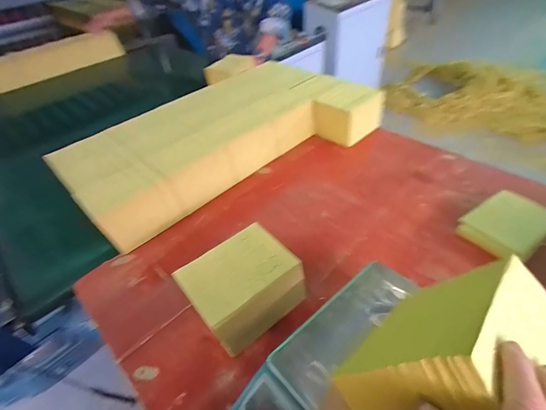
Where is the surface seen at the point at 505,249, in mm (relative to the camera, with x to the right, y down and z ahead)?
(437, 83, 579)

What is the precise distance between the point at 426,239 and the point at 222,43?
4.652 feet

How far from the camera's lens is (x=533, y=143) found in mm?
2214

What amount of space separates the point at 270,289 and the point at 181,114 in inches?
22.75

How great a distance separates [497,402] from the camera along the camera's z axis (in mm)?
186

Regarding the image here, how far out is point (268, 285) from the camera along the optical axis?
450 mm

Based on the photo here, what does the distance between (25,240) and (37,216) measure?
0.324 ft

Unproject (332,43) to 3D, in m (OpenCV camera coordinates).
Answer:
(0.436, -1.184, 2.255)

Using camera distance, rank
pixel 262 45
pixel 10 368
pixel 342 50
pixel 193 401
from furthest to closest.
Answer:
1. pixel 342 50
2. pixel 262 45
3. pixel 10 368
4. pixel 193 401

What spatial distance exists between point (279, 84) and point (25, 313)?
88.5 centimetres

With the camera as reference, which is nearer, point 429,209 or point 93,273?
point 93,273

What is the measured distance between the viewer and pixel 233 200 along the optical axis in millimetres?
755

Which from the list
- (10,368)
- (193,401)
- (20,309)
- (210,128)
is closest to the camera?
(193,401)

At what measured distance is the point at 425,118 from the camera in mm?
2507

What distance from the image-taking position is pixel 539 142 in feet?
7.30

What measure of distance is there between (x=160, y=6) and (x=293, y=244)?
1.85m

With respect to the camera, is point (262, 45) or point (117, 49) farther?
point (117, 49)

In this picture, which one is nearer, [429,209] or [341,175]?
[429,209]

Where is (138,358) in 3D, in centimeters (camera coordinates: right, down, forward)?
(-21.9, 24.9, 50.0)

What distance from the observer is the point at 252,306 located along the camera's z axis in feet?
1.46

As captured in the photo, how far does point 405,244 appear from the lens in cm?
63.5

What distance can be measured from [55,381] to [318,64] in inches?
90.39

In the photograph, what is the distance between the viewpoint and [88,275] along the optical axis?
623 millimetres
